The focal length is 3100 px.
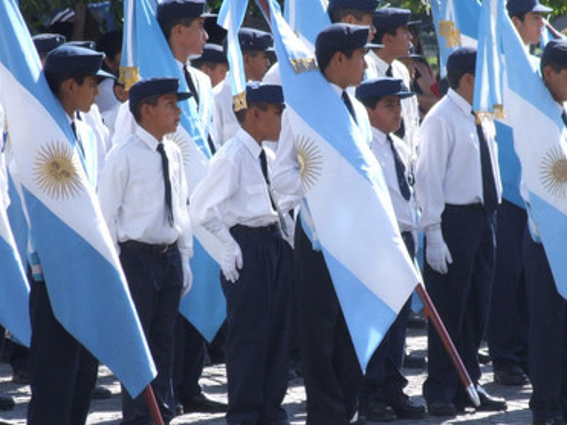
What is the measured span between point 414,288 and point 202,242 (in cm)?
346

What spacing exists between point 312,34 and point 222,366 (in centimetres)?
456

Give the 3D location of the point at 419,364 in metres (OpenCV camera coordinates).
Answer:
(0.99, 1.10, 22.50)

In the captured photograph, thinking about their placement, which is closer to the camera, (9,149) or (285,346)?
(9,149)

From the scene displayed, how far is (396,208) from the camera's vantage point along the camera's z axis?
19.0 metres

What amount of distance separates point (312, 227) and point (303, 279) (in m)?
0.33

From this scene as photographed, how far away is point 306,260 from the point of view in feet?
52.1

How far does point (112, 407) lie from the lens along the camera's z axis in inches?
769

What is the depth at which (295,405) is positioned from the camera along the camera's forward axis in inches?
759

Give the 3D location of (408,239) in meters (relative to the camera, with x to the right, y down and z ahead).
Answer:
(0.78, 0.17, 19.26)

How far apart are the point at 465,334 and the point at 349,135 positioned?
3580 mm

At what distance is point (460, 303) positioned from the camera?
1888 cm

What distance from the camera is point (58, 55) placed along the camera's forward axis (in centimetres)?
1470

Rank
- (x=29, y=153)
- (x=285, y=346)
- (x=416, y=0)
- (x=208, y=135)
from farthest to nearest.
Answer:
(x=416, y=0) → (x=208, y=135) → (x=285, y=346) → (x=29, y=153)

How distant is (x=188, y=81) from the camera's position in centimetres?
2101

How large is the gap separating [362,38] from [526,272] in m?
2.14

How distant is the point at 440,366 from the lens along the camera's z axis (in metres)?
18.5

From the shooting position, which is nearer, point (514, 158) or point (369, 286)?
point (369, 286)

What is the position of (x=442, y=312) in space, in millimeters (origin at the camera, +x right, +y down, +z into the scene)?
(972, 612, 18977)

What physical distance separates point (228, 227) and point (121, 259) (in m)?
1.01

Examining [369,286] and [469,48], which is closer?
[369,286]

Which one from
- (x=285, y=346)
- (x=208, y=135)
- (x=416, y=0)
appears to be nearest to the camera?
(x=285, y=346)

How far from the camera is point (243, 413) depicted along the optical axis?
56.4 feet
